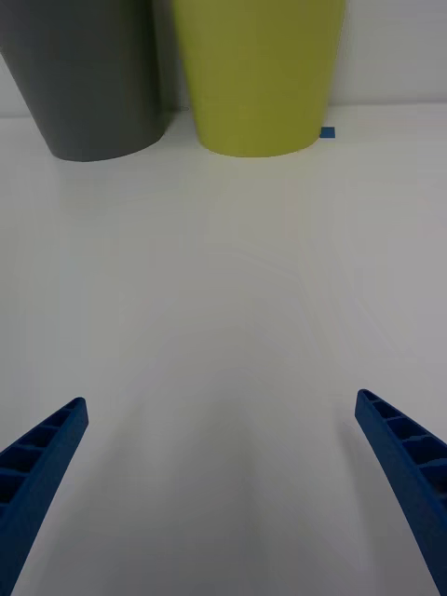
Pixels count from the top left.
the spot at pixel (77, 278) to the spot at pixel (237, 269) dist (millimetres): 124
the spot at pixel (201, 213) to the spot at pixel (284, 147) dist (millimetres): 150
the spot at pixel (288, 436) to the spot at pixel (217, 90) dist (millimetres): 348
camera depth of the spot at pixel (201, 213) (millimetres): 338
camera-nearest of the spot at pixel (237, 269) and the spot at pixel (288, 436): spot at pixel (288, 436)
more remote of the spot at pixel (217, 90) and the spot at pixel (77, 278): spot at pixel (217, 90)
